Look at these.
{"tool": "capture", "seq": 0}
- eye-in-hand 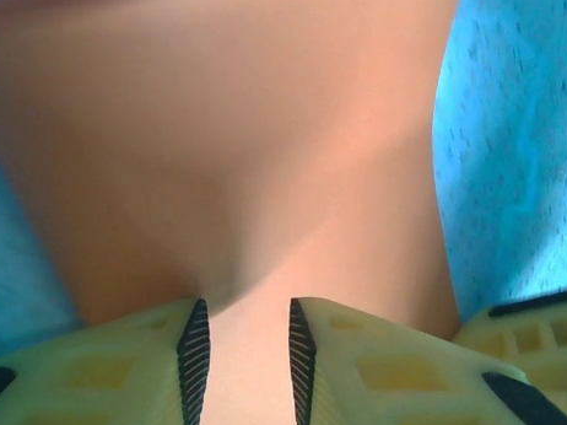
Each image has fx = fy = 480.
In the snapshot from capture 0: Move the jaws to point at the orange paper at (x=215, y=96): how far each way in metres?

left 0.006m; up 0.041m

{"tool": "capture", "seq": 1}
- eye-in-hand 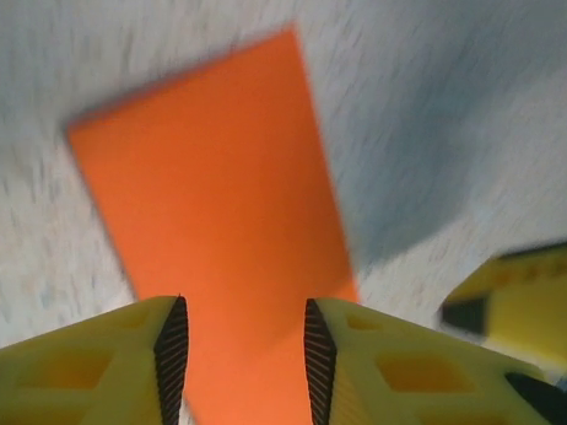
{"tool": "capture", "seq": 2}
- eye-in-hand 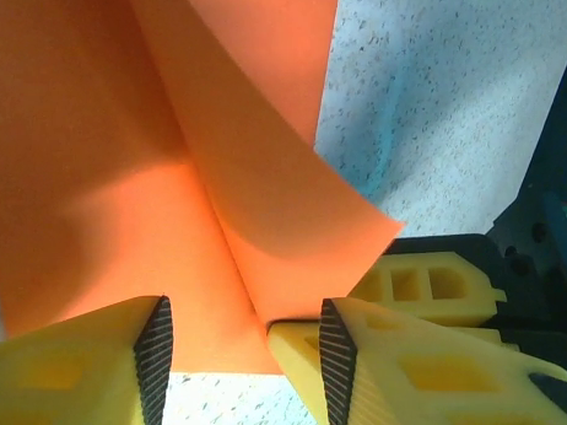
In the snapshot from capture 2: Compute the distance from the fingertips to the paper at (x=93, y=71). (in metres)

0.055m

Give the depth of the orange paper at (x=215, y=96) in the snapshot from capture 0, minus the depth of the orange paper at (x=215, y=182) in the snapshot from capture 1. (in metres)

-0.076m

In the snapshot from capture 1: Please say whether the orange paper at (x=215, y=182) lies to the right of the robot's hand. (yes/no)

no

